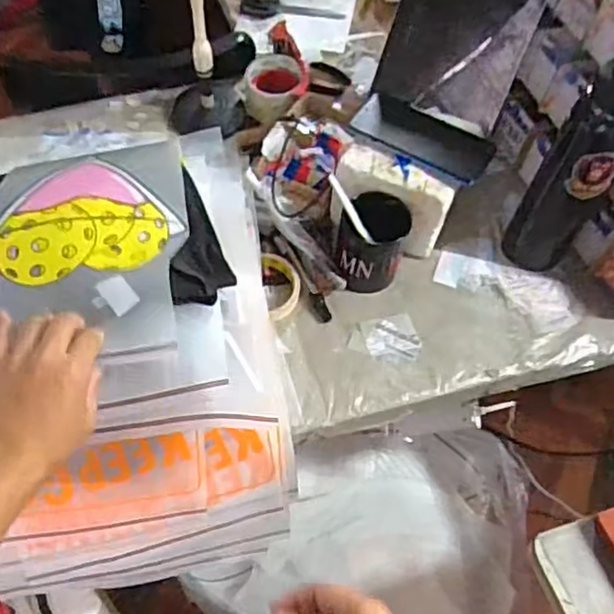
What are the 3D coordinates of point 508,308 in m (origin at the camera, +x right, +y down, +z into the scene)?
(0.260, 0.004, 0.836)

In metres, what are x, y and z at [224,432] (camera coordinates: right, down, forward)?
(-0.089, 0.136, 0.658)

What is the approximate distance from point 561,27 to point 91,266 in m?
0.698

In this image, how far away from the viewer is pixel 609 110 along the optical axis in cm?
69.8

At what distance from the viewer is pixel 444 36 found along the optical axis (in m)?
0.852

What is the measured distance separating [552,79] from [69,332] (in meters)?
0.711

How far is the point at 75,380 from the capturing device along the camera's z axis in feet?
1.554

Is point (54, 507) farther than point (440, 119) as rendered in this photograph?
No

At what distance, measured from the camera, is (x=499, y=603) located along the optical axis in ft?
2.923

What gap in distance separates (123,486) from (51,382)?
21.8 centimetres

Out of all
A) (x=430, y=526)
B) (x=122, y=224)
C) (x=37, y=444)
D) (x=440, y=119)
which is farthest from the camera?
(x=430, y=526)

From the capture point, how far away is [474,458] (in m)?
1.038

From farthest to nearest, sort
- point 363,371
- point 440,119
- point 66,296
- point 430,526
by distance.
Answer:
point 430,526 → point 440,119 → point 363,371 → point 66,296

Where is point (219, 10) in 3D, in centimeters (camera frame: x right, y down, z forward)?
(-16.9, -55.9, 122.0)

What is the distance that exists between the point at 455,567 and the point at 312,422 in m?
0.408

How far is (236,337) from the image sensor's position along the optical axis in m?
0.609

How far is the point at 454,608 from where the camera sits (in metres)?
0.902

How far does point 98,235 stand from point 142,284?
8.0 centimetres

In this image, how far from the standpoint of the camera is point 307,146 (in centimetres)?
88.9

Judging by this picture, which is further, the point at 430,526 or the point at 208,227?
the point at 430,526

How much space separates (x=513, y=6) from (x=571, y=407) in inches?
42.45

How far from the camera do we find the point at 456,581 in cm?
92.5

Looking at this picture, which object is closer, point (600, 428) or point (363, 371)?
point (363, 371)
